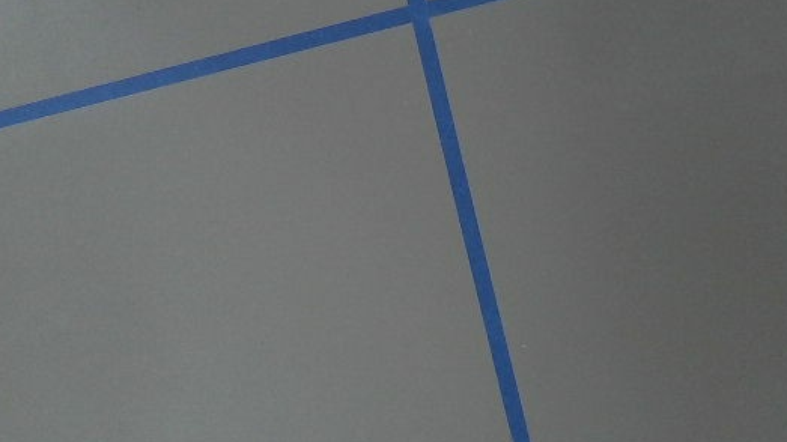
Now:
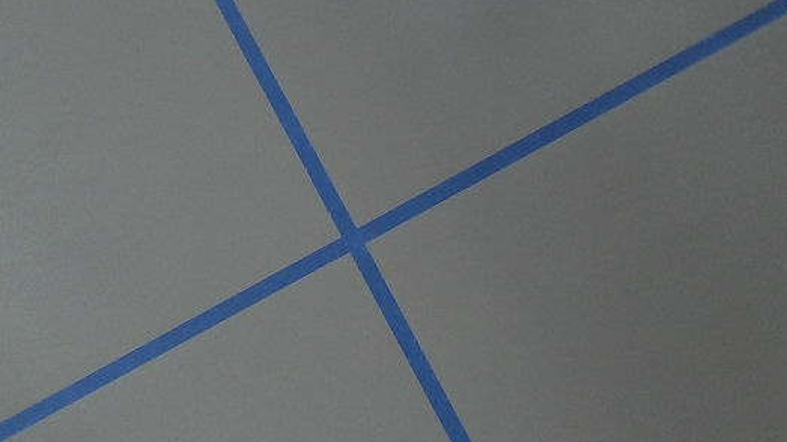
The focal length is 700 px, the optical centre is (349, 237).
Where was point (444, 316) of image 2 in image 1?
[486, 109]
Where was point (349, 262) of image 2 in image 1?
[409, 29]
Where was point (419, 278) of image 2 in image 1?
[472, 66]
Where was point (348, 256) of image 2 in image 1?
[409, 25]
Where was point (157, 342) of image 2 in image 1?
[200, 63]
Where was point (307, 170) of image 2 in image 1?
out of view
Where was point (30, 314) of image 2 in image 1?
[79, 4]
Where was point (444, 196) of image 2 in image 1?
out of view
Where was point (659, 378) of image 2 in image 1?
[670, 216]
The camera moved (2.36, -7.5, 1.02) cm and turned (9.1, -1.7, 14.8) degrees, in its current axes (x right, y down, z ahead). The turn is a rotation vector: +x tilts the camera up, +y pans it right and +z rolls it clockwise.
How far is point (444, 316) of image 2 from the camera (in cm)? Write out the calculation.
Match in image 1: (486, 109)
Lens distortion: small
Corrected for the turn = (486, 109) rotated by (-9.1, 1.7, -14.8) degrees = (482, 187)
Shift in y = 187 - 316 = -129 px
Pixels from centre = 187 - 237 = -50 px
Depth = (focal length · move down - pixels from centre · move ahead) / shift = (700 · (-7.5) - (-50) · 1.02) / (-129) = (-5250 - (-51)) / (-129) = -5199 / (-129) = 40.3 cm
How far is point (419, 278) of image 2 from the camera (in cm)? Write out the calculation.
Match in image 1: (472, 66)
Lens distortion: small
Corrected for the turn = (472, 66) rotated by (-9.1, 1.7, -14.8) degrees = (457, 151)
Shift in y = 151 - 278 = -127 px
Pixels from centre = 151 - 237 = -86 px
Depth = (focal length · move down - pixels from centre · move ahead) / shift = (700 · (-7.5) - (-86) · 1.02) / (-127) = (-5250 - (-87.72)) / (-127) = -5162.28 / (-127) = 40.6 cm
